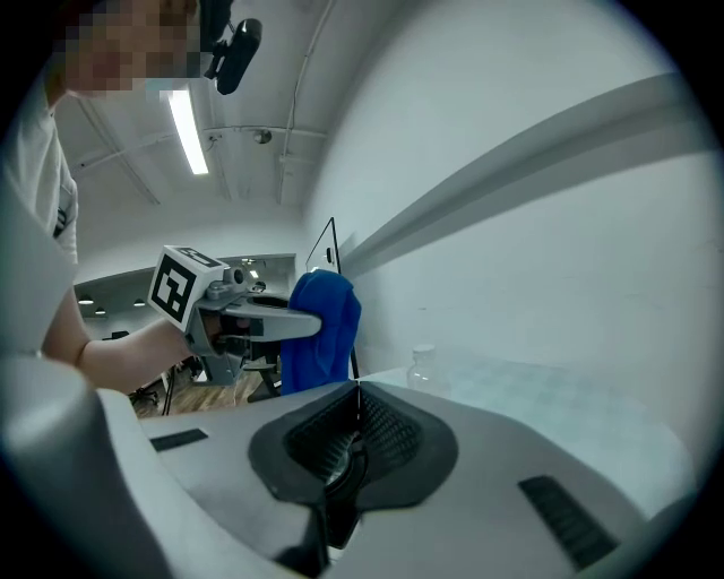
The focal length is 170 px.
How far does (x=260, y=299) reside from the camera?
20.4 centimetres

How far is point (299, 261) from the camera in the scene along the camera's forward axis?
2.840m

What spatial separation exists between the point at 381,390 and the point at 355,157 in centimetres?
146.3

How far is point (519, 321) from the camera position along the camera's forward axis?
0.490 metres

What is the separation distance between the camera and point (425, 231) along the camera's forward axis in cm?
83.6

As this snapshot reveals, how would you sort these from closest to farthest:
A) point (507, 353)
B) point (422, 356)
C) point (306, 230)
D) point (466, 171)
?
point (422, 356)
point (466, 171)
point (507, 353)
point (306, 230)

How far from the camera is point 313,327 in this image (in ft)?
0.581

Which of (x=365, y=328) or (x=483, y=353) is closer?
(x=483, y=353)

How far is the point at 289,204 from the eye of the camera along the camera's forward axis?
2868 mm

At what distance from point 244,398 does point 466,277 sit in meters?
2.631

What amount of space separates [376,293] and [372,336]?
0.392 meters

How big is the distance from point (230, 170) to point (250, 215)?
0.854 m

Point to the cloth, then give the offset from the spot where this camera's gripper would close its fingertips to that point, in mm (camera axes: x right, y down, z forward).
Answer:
(324,329), offset (-34, -14, 76)

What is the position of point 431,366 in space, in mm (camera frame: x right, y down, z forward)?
(113, 117, 253)

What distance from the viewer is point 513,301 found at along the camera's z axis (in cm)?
51.1

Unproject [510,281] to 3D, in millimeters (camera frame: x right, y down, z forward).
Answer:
(548, -49, 512)

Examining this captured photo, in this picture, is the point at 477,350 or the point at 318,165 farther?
the point at 318,165

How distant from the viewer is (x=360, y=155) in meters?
1.024
